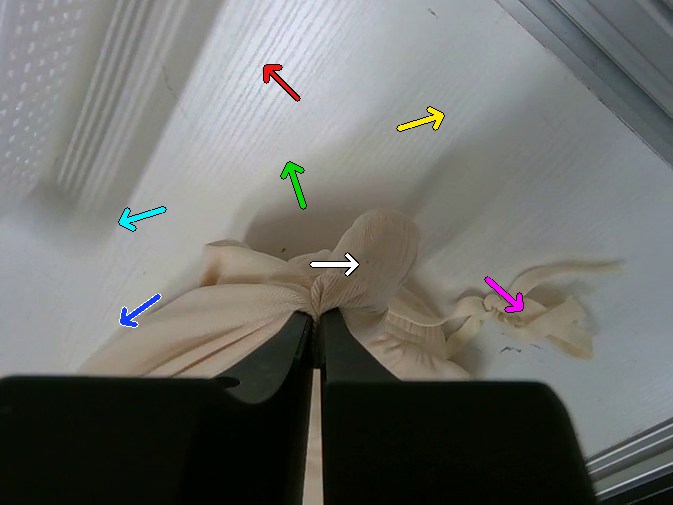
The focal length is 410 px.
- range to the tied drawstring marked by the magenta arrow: 279 mm
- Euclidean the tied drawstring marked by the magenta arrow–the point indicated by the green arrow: 182 mm
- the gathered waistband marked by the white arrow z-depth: 151 mm
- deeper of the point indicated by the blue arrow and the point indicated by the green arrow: the point indicated by the blue arrow
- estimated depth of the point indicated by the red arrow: 236 mm
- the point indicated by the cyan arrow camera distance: 305 mm
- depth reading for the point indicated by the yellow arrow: 231 mm
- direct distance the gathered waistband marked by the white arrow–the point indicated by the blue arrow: 286 mm
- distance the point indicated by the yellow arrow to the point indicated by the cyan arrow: 238 mm
